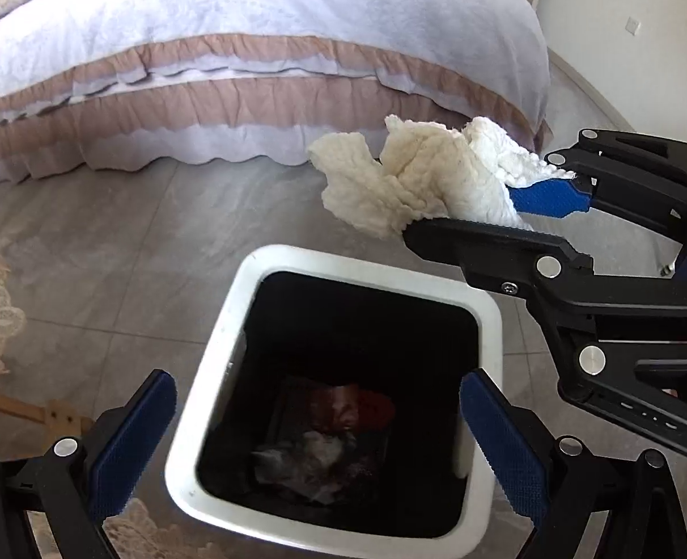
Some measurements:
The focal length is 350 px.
[request] In terms of distance from the camera, does the spot at pixel 220,482 exceed the spot at pixel 596,264?
[reply] no
[request] Give an estimate of the distance between the bed @ 229,41 and the spot at pixel 47,80. Use cm. A rough figure will do.
[reply] approximately 44 centimetres
[request] From this vantage point, how far off is the bed @ 229,41, in cm? A rough figure will do.
[reply] approximately 47 centimetres
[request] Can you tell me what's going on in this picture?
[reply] A black robotic gripper holds a crumpled white tissue or cloth near an open white-rimmed bin with some rubbish inside, on a grey tiled floor beside a bed with a ruffled cover.
[request] hey which is further back, the white trash bin @ 224,353 or the spot at pixel 375,397
[reply] the spot at pixel 375,397
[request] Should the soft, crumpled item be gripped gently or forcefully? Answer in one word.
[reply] Gently
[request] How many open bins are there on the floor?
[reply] Just one
